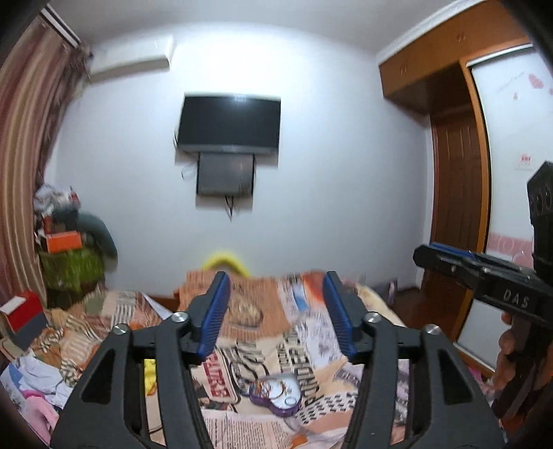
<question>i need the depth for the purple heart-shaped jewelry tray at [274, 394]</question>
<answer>Roughly 0.30 m from the viewpoint.</answer>
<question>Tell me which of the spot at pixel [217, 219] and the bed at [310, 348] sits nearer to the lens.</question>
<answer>The bed at [310, 348], I think.</answer>
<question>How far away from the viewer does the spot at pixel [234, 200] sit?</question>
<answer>Depth: 1.50 m.</answer>
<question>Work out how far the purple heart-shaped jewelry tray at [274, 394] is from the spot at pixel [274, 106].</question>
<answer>It's about 1.61 m.</answer>
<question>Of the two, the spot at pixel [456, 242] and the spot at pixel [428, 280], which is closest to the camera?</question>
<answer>The spot at pixel [456, 242] is nearer the lens.</answer>
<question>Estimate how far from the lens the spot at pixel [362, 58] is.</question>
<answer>It's roughly 1.58 m from the lens.</answer>
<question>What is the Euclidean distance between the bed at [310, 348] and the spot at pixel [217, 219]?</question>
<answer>Estimated: 1.20 m.</answer>
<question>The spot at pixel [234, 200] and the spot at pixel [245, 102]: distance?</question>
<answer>It's about 0.73 m.</answer>
